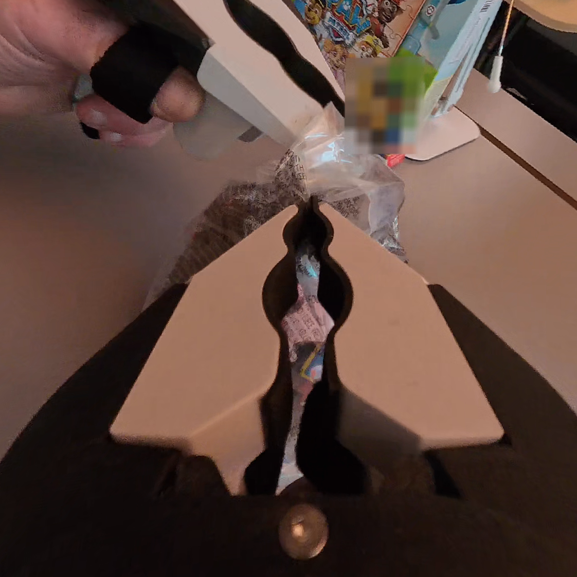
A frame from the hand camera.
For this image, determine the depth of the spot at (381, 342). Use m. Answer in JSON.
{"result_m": 0.081}
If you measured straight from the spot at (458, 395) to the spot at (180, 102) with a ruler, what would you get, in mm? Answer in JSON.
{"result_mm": 139}
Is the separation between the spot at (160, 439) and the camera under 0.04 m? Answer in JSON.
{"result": false}
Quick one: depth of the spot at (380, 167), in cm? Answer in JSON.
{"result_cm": 15.5}
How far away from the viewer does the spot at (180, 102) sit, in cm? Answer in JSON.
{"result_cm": 15.3}
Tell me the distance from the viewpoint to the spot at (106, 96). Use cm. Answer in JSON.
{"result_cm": 15.4}
